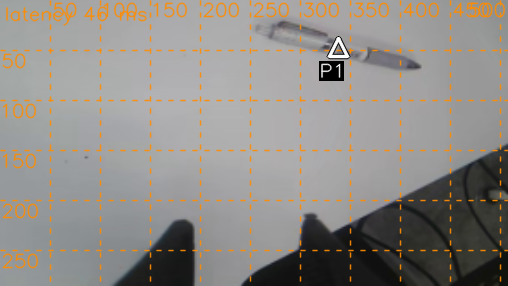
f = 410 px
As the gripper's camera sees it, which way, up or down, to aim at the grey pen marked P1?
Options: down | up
up
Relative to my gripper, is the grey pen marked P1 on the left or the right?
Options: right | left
right
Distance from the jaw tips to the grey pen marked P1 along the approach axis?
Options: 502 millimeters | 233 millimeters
233 millimeters
